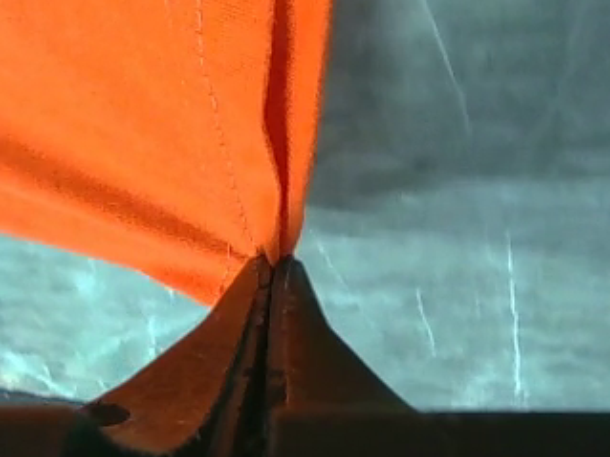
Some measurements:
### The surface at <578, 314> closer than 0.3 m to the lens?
Yep

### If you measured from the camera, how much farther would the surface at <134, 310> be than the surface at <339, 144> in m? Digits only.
0.09

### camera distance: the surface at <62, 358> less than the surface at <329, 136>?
Nope

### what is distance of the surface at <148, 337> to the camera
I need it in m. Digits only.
0.25

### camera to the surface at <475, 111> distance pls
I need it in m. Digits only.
0.13

